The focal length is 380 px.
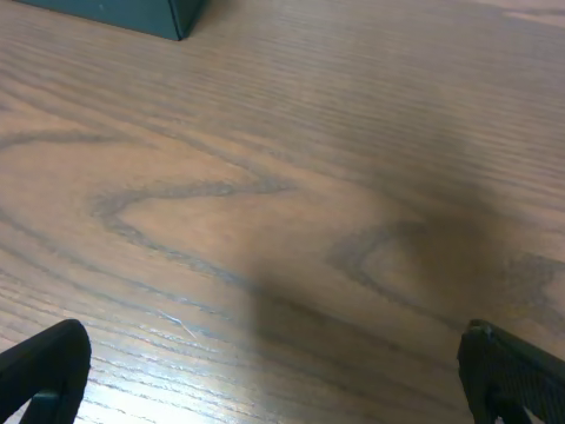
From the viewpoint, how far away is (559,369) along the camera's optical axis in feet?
0.232

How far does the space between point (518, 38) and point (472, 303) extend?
7.73 inches

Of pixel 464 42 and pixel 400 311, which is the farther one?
pixel 464 42

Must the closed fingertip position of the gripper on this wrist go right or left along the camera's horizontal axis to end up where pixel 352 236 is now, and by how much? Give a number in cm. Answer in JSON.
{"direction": "right", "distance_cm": 4.2}

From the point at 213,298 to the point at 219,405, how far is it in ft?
0.168

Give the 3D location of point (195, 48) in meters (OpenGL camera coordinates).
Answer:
(-0.060, 0.113, -0.261)

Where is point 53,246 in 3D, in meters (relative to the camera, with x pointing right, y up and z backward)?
(-0.127, -0.019, -0.207)

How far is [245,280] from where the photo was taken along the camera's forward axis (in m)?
0.204

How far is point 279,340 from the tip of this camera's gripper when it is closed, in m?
0.103

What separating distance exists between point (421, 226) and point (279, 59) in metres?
0.144

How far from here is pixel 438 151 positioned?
237mm

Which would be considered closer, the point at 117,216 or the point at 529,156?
the point at 117,216

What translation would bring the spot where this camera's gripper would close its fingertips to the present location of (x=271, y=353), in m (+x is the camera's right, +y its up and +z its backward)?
(-0.003, -0.036, -0.096)

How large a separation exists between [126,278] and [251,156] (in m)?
0.099

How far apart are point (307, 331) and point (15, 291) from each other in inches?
6.13

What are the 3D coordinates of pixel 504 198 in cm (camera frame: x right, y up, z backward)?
(13.0, 0.8, -22.6)

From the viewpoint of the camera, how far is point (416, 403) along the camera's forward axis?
185 millimetres

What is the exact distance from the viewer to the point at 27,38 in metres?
0.261

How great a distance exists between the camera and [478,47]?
268 millimetres

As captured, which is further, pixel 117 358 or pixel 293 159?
pixel 293 159

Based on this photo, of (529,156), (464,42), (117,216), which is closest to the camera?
(117,216)

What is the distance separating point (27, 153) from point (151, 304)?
4.90 inches

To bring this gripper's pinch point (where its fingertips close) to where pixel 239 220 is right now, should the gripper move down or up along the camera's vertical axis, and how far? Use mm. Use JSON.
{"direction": "up", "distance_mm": 29}

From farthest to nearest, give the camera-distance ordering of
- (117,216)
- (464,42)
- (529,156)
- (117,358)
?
(464,42) > (529,156) > (117,216) > (117,358)

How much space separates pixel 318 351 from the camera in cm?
19.2

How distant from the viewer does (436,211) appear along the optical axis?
0.728 ft

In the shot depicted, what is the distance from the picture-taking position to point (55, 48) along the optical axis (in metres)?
0.258
